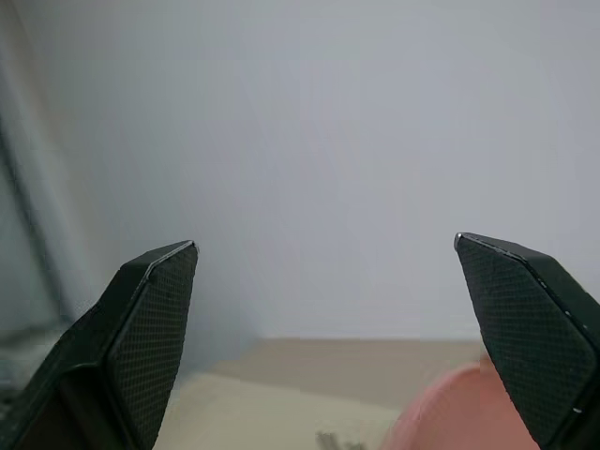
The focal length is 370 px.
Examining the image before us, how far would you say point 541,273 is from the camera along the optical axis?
7.1cm

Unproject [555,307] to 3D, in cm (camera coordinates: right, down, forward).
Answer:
(4.6, 1.5, 6.4)

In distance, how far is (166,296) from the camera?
78 mm

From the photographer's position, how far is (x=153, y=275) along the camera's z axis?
0.074 meters

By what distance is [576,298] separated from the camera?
65mm

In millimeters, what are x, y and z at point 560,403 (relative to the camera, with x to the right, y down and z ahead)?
(46, 31, 64)

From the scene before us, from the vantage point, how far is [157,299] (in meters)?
0.074

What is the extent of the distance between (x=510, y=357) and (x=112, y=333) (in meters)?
0.079

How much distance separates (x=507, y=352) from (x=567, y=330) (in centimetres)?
2.0

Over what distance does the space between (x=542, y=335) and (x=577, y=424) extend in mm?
15

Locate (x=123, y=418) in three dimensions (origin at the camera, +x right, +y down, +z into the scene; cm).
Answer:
(-2.9, 3.3, 6.2)

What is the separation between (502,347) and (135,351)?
76 millimetres

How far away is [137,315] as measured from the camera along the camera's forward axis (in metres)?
0.065

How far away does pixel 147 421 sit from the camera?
2.68 inches

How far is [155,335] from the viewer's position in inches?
2.82

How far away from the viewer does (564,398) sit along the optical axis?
6.3 cm

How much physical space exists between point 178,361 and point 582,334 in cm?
7.8
